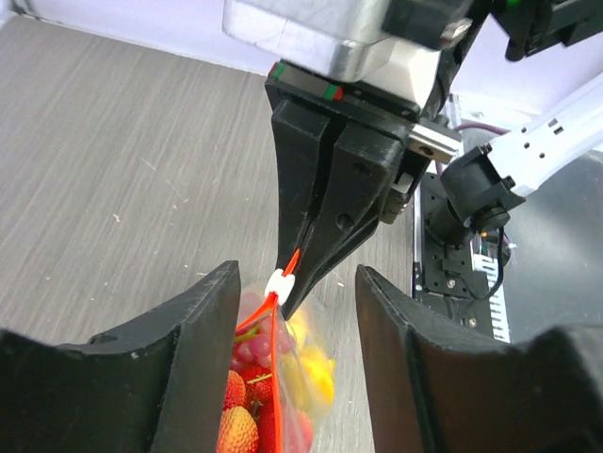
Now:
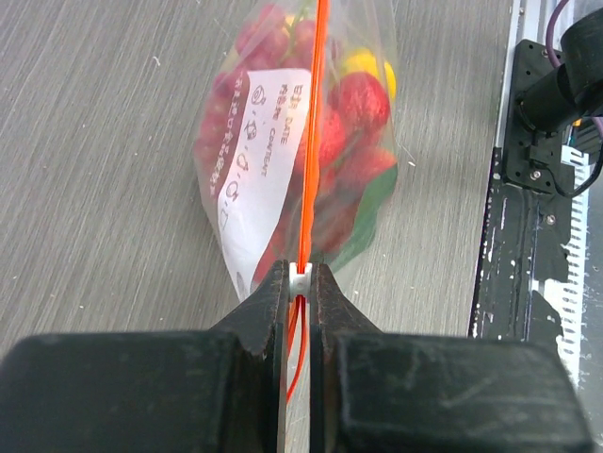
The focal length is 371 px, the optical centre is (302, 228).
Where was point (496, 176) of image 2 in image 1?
[418, 287]
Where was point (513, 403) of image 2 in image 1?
on the gripper
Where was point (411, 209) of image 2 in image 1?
[343, 326]
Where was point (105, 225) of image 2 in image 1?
hidden
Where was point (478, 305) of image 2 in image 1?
hidden
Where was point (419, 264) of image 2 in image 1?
[355, 378]
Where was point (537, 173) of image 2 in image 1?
[452, 281]
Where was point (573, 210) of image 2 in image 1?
[492, 311]
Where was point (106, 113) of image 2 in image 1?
[69, 266]
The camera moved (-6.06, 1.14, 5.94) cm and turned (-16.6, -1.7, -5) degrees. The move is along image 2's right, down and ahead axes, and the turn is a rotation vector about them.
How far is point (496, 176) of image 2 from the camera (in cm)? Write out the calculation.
Same point in image 1: (418, 287)
Lens distortion: small
With the camera's turn undone = (418, 287) rotated by (16.6, 1.7, 5) degrees = (428, 189)
Disparity in x = 428 − 496 = -68 px
Pixels from centre = 428 − 302 = 126 px
Depth = (focal length × move right − pixels from centre × move ahead) ÷ disparity = (371 × (-6.06) − 126 × 5.94) ÷ (-68) = (-2248.26 − 748.44) ÷ (-68) = -2996.7 ÷ (-68) = 44.1 cm
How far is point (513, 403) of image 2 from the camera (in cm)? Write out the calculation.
Same point in image 1: it moves with the camera, so can't triangulate
Depth ≈ 3.1 cm
